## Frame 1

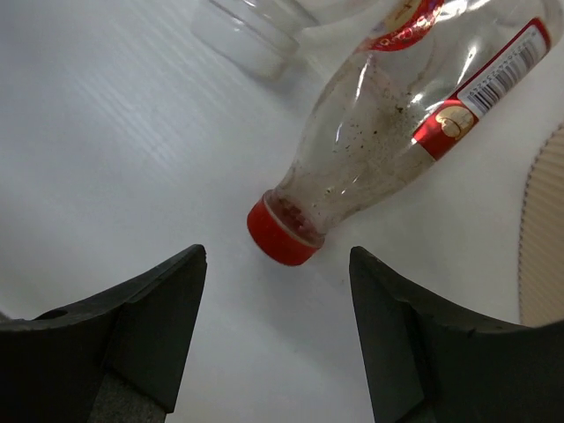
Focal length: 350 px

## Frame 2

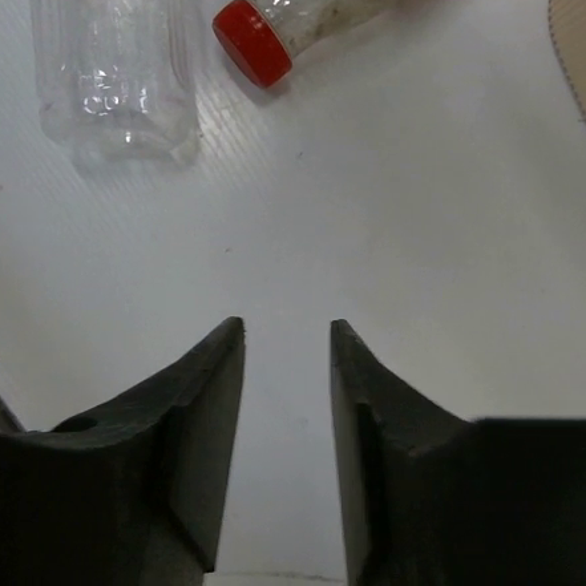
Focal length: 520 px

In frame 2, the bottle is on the left.
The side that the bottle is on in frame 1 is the right.
